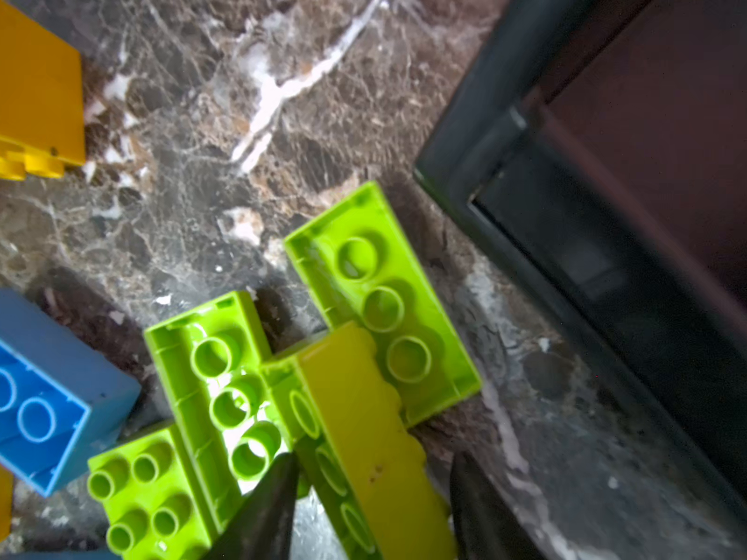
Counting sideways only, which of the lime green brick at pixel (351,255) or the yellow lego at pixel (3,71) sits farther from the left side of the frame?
the lime green brick
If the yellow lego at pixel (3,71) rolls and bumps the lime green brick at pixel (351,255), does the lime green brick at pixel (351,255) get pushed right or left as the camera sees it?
right
